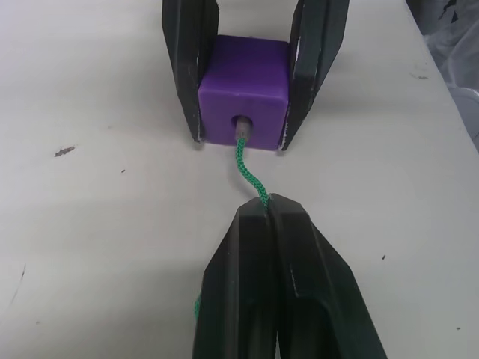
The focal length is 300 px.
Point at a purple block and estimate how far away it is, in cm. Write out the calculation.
Position in the image: (245, 81)
Edge pixels: (199, 87), (287, 97)
Size in pixels = √((287 - 199)² + (97 - 87)²) = 89 px
Real size ≈ 2.8 cm
Distance = focal length · real size / size in pixels = 300 · 2.8 / 89 = 9.4 cm
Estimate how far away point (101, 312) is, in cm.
8.6
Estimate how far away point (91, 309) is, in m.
0.09
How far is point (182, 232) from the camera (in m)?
0.10
